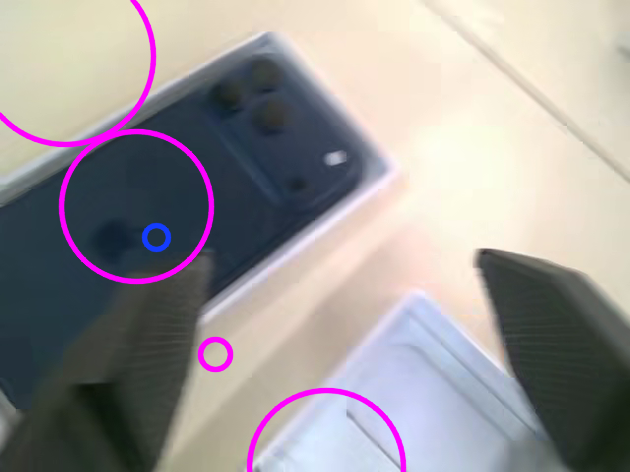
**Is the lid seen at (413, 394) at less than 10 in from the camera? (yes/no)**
Yes.

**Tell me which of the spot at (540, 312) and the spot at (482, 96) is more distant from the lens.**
The spot at (482, 96).

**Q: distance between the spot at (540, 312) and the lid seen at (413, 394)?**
4.2 in.

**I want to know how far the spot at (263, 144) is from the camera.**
7.3 in.

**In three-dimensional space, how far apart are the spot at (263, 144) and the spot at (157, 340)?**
5.3 in.

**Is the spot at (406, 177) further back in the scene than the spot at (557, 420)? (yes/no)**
Yes.

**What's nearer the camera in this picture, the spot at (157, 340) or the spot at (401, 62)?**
The spot at (157, 340).

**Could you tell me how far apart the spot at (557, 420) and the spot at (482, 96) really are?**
7.4 in.

